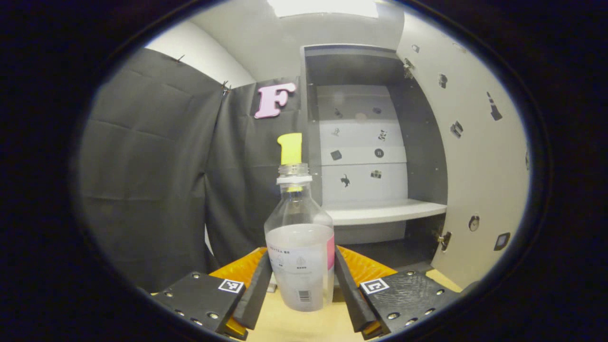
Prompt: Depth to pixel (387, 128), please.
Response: Looks like 58.2 cm.

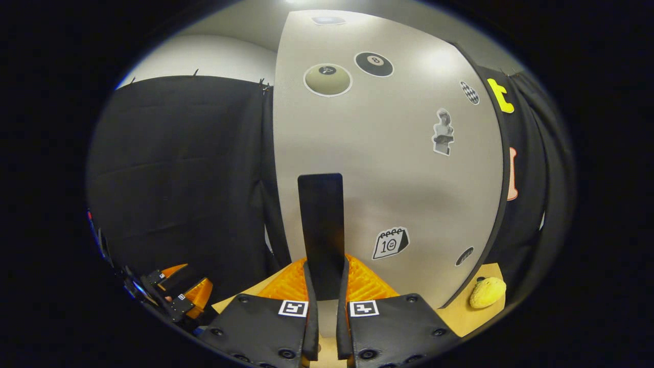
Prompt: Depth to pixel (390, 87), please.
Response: Looks like 13.7 cm.

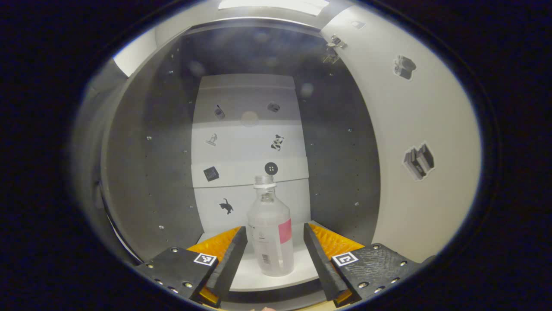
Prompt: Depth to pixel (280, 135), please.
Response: Looks like 45.1 cm.

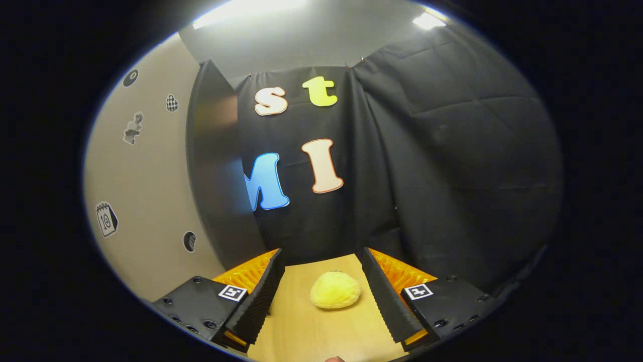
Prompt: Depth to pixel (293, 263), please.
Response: Looks like 85.2 cm.

